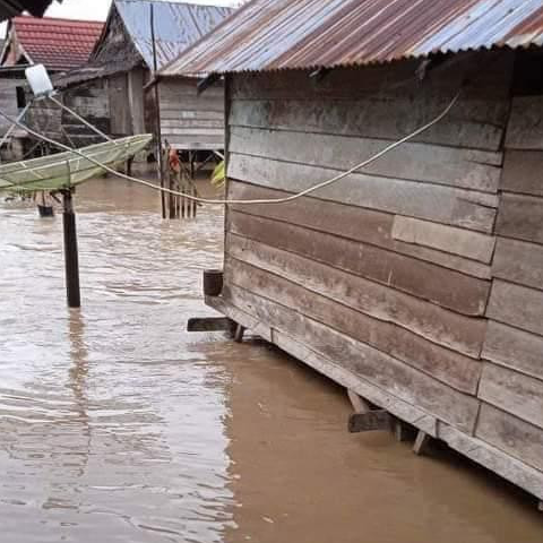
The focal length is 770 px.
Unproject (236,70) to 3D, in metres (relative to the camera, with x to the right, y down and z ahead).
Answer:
(-0.31, -1.80, 6.95)

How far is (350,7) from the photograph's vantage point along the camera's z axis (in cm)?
653

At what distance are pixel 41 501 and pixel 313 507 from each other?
1.75 m

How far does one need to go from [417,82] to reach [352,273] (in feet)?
5.54

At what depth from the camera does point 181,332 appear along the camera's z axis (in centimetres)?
913

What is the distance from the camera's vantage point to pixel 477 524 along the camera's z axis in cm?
474

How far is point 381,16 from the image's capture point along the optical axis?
18.8ft

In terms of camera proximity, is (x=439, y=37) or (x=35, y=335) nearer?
(x=439, y=37)

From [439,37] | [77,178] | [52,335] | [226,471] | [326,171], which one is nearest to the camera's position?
[439,37]

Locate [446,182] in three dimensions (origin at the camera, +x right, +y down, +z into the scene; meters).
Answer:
(1.22, -0.62, 5.34)

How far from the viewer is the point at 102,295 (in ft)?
35.9

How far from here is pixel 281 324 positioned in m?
7.65

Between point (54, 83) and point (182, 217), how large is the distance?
12.1 metres

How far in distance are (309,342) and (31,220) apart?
12.6 meters

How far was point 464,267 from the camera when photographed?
515 cm

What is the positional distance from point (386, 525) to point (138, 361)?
3962 mm

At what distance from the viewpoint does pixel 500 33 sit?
4.11 metres

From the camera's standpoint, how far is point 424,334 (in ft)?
18.2

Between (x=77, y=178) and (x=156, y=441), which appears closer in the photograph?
(x=156, y=441)

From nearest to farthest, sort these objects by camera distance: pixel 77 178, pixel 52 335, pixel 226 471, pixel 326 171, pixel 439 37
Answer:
1. pixel 439 37
2. pixel 226 471
3. pixel 326 171
4. pixel 52 335
5. pixel 77 178

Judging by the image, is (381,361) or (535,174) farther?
(381,361)

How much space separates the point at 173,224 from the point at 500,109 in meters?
12.9

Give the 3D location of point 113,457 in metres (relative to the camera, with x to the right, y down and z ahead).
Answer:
(-1.16, 1.37, 5.73)
